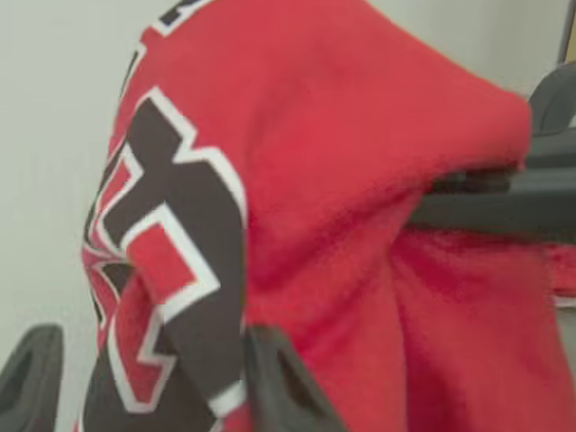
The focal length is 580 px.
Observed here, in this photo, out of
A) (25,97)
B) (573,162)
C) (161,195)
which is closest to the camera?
(161,195)

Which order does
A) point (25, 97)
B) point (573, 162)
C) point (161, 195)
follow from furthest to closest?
point (25, 97) > point (573, 162) > point (161, 195)

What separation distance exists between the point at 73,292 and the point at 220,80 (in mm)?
580

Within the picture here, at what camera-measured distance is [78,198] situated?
618mm

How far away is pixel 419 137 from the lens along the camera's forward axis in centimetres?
13.7

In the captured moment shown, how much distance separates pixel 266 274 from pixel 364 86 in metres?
0.05

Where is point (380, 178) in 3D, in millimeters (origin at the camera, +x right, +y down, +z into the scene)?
(19, -7, 129)

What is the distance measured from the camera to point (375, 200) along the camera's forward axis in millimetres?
131

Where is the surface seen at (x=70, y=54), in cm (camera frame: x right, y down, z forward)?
(-21.8, -16.4, 56.9)

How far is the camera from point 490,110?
0.15 meters

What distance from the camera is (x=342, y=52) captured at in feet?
0.47

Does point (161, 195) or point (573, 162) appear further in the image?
point (573, 162)

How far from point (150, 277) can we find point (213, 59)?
54mm

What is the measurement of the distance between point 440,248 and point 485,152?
0.03m

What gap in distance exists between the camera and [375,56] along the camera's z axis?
0.484ft

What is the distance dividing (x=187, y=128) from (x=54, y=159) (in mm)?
518

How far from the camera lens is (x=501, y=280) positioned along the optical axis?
0.16 m

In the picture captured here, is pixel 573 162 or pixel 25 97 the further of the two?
pixel 25 97

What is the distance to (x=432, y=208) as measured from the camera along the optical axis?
0.15m

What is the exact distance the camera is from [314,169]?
5.03 inches

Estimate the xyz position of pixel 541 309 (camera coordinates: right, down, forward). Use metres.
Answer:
(0.062, 0.024, 0.158)
